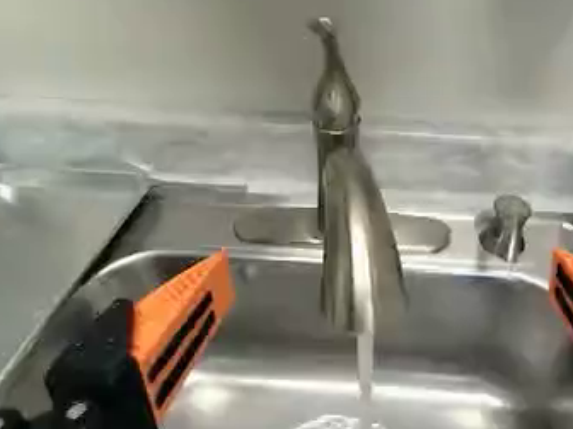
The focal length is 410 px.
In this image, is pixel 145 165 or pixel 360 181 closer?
pixel 360 181

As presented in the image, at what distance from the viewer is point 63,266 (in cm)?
51.9

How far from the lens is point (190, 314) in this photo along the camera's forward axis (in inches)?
6.50

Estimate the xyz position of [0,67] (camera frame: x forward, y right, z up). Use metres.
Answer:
(0.579, -0.344, 0.186)

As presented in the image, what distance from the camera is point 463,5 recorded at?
0.371 meters

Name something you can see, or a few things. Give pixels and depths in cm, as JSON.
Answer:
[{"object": "faucet", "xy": [357, 237], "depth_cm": 23.6}, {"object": "sink", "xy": [485, 380], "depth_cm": 50.9}]

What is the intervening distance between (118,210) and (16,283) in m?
0.120

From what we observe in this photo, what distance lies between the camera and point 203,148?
0.565 meters

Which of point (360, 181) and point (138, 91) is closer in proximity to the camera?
point (360, 181)

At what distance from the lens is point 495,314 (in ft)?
1.480

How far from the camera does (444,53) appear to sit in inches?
16.27

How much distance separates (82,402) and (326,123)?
0.299m

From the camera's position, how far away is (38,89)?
1.940 ft

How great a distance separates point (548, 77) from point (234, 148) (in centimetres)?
39.6

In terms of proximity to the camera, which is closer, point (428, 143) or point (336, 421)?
point (428, 143)

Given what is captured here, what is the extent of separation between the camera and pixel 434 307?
472 mm

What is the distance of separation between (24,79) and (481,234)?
1.973ft

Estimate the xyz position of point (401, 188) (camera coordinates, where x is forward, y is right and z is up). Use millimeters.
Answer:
(528, 152, 34)
